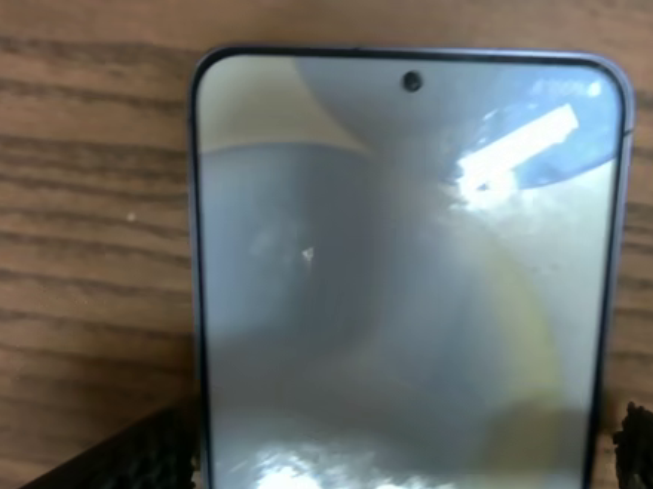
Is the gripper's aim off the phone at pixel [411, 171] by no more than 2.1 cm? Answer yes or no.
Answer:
No.
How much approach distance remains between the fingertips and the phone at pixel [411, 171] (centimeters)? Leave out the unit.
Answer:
1.5
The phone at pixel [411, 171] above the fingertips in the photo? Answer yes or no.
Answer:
Yes.
